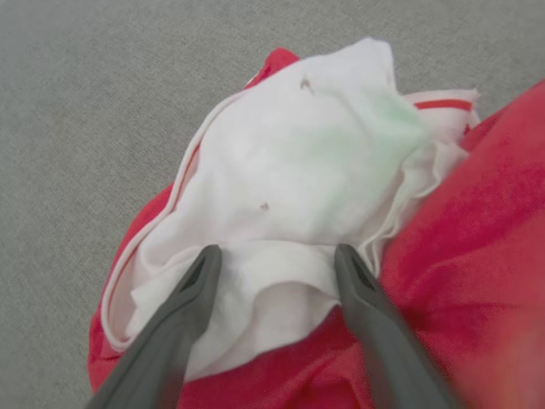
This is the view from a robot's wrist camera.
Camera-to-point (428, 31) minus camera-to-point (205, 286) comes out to ten centimetres.
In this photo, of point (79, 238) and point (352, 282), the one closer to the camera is point (352, 282).
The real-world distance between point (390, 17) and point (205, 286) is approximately twenty-one centimetres.
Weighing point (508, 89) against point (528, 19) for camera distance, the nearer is point (508, 89).
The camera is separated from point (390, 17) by nineteen centimetres.
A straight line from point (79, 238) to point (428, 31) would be twenty-five centimetres long.
